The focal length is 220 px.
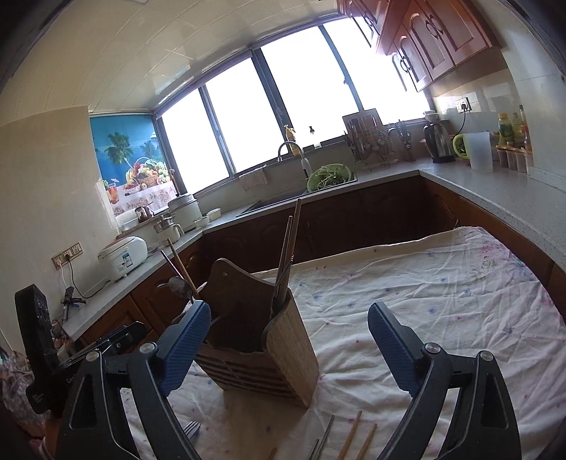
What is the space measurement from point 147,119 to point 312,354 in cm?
266.9

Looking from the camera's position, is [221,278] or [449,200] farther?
[449,200]

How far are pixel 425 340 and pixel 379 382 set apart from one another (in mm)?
84

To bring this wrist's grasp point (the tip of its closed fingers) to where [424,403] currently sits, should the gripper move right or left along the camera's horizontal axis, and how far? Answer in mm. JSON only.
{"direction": "right", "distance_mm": 40}

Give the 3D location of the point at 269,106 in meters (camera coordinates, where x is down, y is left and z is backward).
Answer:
(-1.215, 0.166, -1.664)

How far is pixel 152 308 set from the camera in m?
0.96

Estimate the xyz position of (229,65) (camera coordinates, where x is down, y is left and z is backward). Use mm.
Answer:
(-1684, 555, -1511)

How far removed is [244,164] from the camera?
6.404 feet

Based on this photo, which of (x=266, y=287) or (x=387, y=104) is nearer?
(x=266, y=287)

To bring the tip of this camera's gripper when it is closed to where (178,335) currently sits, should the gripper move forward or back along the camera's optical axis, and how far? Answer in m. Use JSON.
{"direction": "back", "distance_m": 0.050}

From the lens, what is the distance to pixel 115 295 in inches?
30.24

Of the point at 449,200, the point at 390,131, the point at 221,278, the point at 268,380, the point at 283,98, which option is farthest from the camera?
the point at 283,98

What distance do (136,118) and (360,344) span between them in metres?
2.62

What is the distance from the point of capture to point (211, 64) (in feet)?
4.93

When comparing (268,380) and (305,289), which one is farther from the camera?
(305,289)

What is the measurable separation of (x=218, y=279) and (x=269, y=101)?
1.90 m

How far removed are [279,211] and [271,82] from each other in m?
1.28

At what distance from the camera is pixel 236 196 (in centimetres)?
188.3

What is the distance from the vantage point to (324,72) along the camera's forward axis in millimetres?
1409

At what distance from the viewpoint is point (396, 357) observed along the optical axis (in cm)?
7.5

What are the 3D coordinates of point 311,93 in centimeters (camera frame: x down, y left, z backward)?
(-126.4, -19.8, -152.2)

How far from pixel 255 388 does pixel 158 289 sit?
1.05 metres

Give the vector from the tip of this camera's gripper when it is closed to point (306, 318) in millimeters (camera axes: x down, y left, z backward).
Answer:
(96, -33, -236)

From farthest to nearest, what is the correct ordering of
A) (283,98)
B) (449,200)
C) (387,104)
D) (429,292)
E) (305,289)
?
(283,98) > (387,104) > (449,200) > (305,289) > (429,292)

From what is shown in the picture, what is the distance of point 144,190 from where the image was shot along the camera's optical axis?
1704 millimetres

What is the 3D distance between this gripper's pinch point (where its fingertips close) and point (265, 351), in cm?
6.6

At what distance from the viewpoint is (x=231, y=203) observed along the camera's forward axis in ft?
6.32
